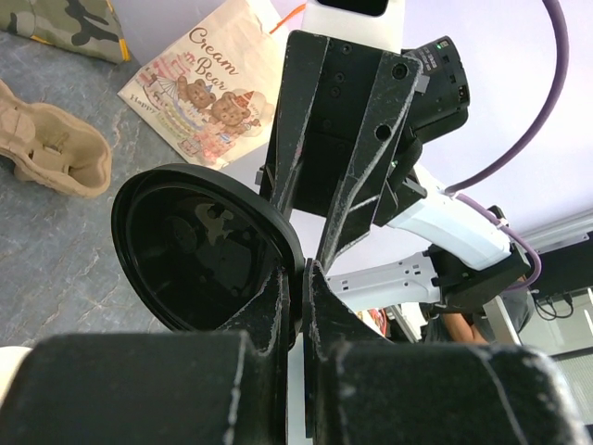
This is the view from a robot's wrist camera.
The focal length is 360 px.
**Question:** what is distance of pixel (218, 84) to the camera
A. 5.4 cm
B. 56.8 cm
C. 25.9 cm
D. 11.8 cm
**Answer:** B

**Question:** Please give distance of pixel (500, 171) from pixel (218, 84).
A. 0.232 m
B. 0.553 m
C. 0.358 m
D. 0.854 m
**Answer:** B

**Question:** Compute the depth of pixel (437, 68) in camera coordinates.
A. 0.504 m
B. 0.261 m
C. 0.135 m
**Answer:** B

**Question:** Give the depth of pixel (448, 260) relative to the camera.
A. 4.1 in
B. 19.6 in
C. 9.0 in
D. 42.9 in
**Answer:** B

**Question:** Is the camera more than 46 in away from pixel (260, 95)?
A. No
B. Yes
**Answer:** A

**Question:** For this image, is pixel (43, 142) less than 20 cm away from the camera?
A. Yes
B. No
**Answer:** B

